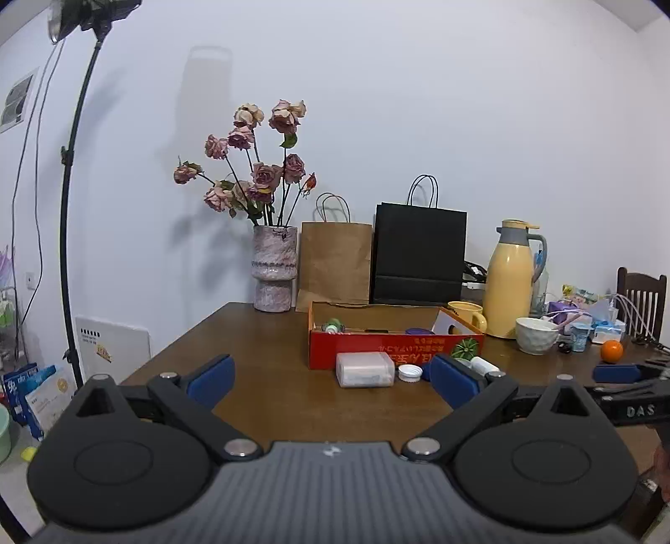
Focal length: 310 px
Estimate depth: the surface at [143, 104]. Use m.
0.867 m

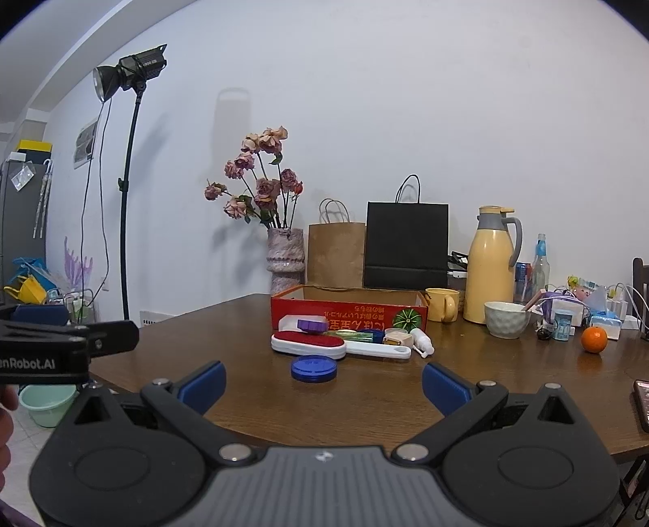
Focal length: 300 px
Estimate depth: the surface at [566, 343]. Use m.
0.520 m

